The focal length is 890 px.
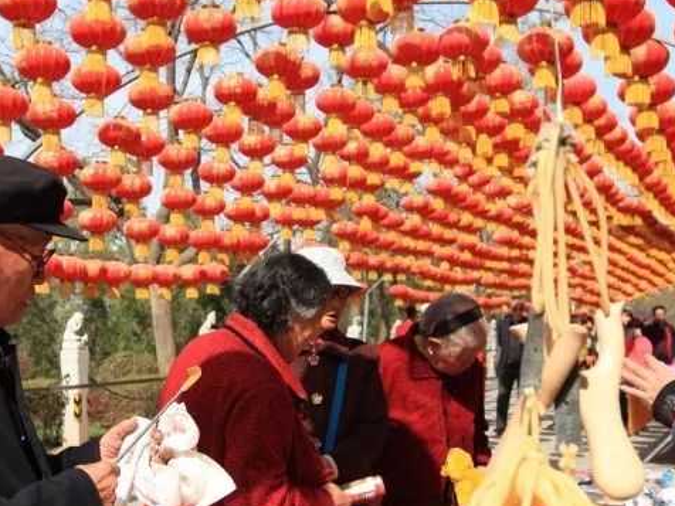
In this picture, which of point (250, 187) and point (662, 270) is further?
point (662, 270)

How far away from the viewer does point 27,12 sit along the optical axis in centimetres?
581

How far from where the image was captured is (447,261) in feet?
59.3

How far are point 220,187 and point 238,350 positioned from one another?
8.25 metres

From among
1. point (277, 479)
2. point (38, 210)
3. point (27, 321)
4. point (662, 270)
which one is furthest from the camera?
point (662, 270)

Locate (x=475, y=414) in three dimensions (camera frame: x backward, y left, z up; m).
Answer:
(-3.64, -0.55, -0.66)

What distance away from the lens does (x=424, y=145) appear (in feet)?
36.9

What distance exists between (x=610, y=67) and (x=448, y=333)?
382cm

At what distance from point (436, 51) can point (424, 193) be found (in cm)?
677

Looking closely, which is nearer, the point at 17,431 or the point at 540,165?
the point at 540,165

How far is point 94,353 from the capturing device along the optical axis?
66.8 feet

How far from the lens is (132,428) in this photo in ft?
5.69

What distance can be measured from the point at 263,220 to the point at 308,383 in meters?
8.06

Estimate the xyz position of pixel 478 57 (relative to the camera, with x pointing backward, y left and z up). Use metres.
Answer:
(-7.61, -1.14, 1.60)

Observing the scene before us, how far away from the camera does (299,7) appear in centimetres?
691

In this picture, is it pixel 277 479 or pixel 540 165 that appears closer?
pixel 540 165

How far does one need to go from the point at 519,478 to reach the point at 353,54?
671 centimetres

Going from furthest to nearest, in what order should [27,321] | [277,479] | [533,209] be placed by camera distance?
[27,321] > [277,479] > [533,209]

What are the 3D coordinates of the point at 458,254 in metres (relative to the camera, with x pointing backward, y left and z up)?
(-17.91, -2.34, -0.05)

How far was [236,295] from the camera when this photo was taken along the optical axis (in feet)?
8.68

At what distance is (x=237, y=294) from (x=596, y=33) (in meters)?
4.35

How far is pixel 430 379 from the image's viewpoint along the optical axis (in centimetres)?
352

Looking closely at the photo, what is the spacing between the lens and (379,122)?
9699 mm
